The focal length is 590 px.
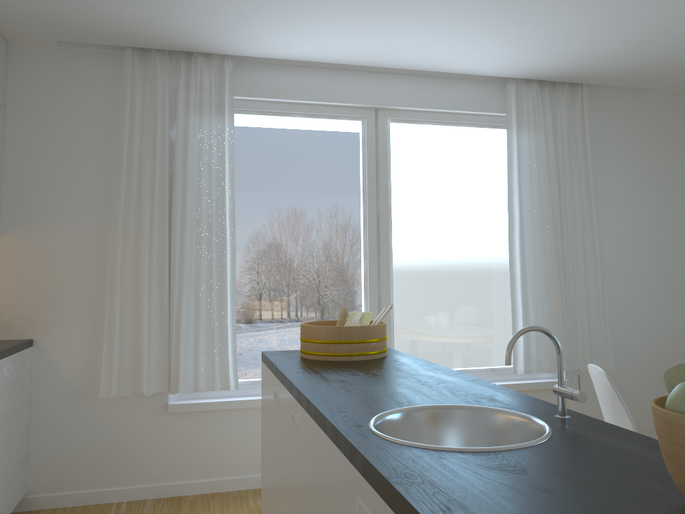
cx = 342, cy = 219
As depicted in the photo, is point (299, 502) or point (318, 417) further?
point (299, 502)

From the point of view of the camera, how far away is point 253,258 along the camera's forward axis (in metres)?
3.87

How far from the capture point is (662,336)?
14.7ft

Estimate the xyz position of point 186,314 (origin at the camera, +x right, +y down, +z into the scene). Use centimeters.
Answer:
(-93, 57, 353)

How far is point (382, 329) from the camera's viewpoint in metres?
2.49

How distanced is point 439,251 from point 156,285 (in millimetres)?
1922

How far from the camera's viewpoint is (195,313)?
3562 mm

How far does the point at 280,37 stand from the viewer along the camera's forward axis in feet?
11.5

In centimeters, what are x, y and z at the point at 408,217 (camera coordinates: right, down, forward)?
(46, -2, 417)

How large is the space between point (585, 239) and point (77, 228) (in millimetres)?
3448

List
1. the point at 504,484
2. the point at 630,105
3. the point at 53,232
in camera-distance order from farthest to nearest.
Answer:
the point at 630,105, the point at 53,232, the point at 504,484

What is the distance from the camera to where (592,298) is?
14.0 ft

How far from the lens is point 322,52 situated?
3.75 metres

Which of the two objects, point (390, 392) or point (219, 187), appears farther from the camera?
point (219, 187)

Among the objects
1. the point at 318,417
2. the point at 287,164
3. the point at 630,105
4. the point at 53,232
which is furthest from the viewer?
the point at 630,105

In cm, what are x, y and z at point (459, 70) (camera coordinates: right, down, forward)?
(81, -103, 410)

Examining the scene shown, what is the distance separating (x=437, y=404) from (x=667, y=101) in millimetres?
4171

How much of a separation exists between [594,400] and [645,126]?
84.1 inches

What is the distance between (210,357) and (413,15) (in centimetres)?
229

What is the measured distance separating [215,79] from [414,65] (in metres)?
1.32

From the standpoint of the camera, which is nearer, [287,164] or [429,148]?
[287,164]

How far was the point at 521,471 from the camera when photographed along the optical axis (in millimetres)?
1012

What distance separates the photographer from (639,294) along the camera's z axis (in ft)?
14.6
